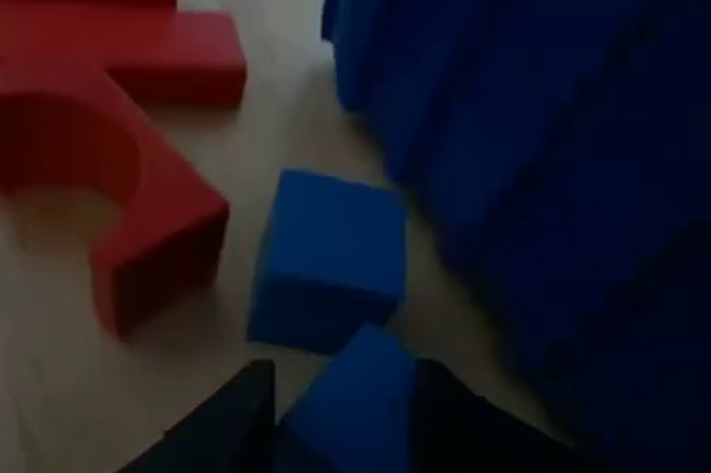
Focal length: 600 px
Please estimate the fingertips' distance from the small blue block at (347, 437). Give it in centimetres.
0.9 cm
